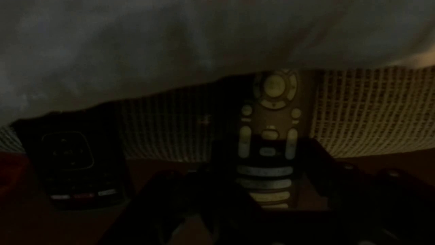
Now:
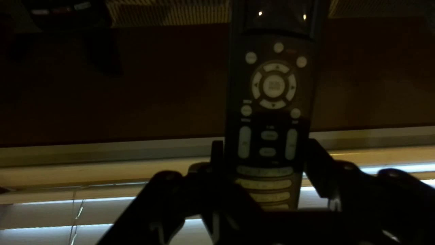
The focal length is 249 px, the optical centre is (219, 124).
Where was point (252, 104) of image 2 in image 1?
moved
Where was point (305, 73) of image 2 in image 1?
moved
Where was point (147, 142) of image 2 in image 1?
out of view
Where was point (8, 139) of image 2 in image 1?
out of view
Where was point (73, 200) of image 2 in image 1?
out of view
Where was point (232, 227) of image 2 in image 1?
on the gripper
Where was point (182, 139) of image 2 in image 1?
out of view
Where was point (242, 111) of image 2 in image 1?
moved
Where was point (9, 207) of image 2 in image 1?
out of view
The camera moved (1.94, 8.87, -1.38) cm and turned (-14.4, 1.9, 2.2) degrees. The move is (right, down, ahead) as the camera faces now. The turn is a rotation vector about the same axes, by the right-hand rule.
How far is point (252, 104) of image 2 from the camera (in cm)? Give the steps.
Same point in image 1: it moved, so can't triangulate
Estimated depth ≈ 13.2 cm
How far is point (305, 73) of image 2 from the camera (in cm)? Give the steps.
Same point in image 1: it moved, so can't triangulate
Estimated depth ≈ 13.1 cm
